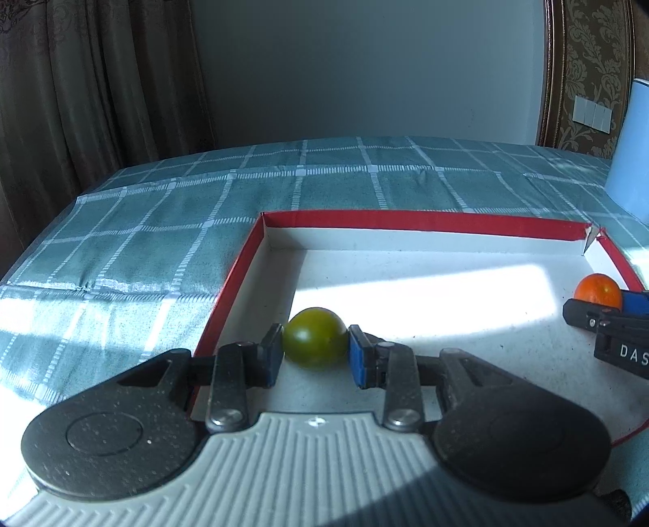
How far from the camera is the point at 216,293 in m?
0.218

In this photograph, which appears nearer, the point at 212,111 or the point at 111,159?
the point at 111,159

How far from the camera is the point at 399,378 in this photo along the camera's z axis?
7.8 cm

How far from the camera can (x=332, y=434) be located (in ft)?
0.183

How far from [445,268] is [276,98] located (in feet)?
3.348

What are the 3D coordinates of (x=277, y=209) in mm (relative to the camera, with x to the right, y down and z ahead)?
(-41, -50, 312)

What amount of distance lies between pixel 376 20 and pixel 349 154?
0.709m

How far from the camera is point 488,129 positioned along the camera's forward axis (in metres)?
0.866

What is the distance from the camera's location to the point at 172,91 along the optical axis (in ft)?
2.894

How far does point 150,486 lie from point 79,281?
28.9 cm

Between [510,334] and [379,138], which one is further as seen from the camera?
[379,138]

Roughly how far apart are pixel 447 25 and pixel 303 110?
0.610m

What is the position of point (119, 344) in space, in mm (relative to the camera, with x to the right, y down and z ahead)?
(-143, 64, 180)

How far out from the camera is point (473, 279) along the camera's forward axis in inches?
8.23

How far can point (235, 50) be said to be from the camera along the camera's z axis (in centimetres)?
91.1

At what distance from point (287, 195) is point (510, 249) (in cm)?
24.0

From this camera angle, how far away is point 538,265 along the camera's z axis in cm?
21.3

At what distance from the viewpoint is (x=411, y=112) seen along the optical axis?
922 mm

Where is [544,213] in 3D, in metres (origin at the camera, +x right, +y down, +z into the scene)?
(0.267, -0.051, 0.279)

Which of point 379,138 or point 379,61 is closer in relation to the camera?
point 379,138

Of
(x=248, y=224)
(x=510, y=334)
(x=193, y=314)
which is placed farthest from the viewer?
(x=248, y=224)

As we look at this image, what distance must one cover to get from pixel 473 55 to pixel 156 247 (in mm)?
1034

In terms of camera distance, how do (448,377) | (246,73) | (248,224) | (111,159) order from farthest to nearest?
1. (246,73)
2. (111,159)
3. (248,224)
4. (448,377)
